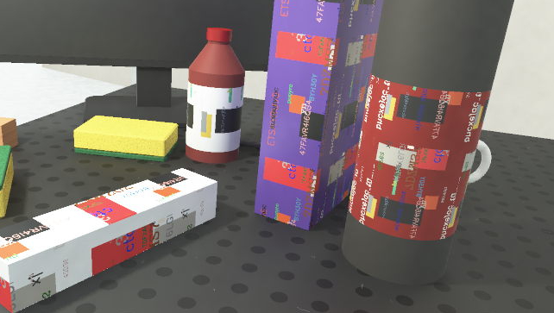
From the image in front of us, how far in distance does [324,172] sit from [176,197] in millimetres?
139

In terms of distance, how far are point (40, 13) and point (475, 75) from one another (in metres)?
0.61

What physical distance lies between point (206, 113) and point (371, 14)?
0.733 ft

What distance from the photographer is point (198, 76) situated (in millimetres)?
572

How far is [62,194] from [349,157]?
297 mm

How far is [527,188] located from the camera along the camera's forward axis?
2.081 feet

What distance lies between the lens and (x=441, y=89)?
0.34 metres

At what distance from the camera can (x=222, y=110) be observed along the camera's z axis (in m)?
0.58

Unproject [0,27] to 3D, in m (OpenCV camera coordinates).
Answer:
(-0.394, -0.185, 0.674)

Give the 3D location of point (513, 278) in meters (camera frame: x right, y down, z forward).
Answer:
(0.196, 0.102, 0.417)

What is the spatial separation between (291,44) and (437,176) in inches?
6.40

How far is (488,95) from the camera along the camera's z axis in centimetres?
35.9

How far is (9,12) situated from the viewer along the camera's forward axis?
0.67 meters

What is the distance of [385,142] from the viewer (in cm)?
36.6

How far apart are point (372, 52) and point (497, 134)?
0.49 meters

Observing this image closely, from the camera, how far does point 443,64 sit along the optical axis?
33.5 centimetres

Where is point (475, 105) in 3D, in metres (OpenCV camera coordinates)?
(0.139, -0.036, 0.350)

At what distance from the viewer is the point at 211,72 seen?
0.57m
